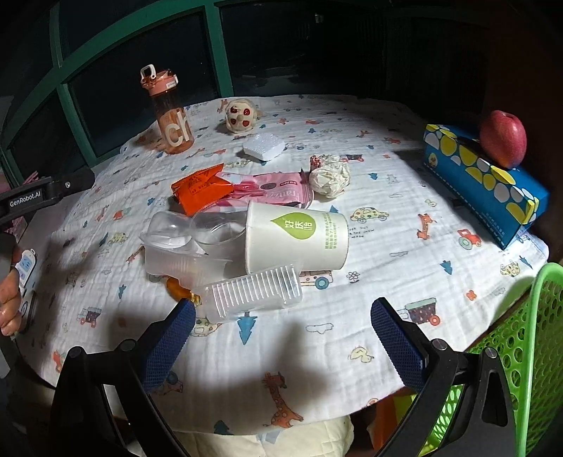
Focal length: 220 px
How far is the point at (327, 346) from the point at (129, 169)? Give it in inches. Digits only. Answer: 23.3
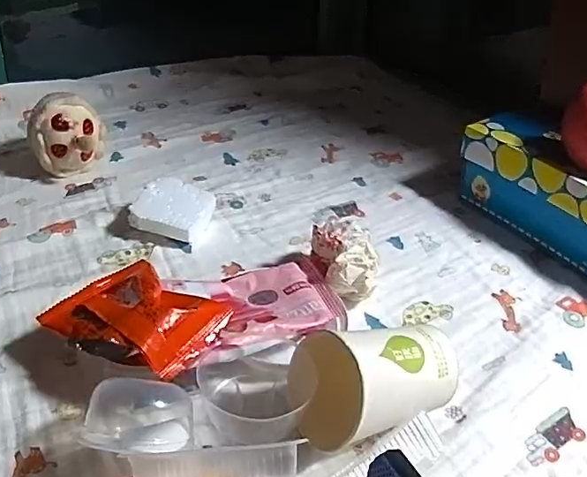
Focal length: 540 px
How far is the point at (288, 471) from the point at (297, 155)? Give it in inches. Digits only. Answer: 16.1
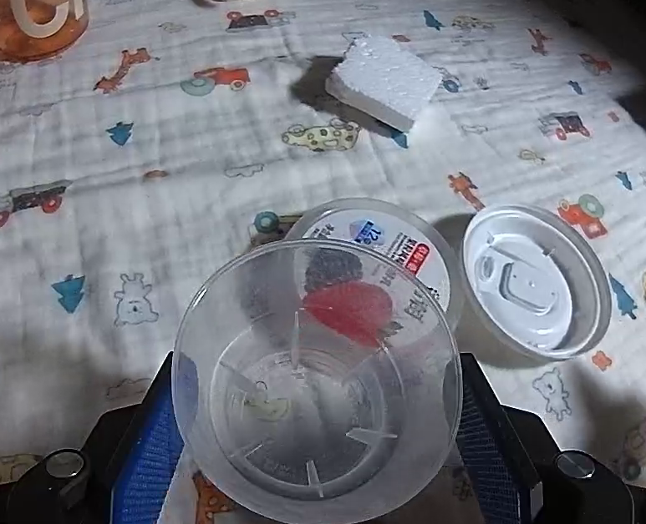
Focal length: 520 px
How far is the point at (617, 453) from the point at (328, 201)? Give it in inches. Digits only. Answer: 8.0
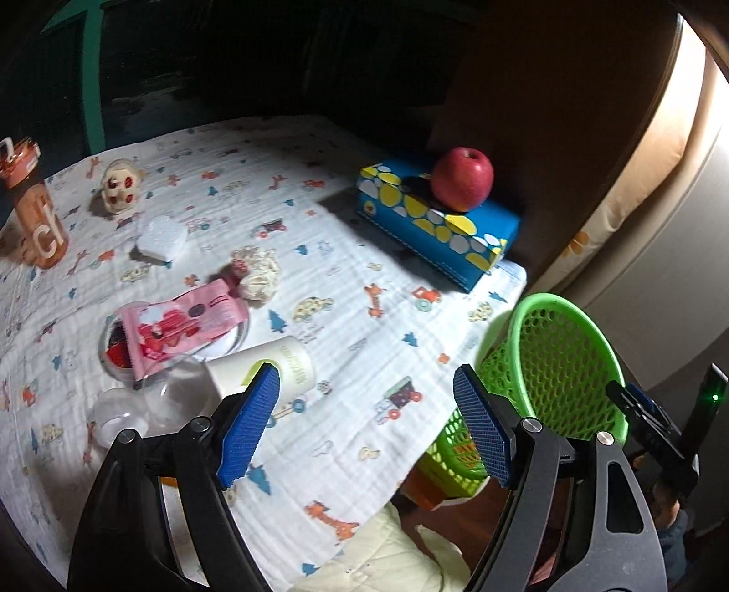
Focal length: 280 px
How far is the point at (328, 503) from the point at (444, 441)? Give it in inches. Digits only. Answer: 11.2
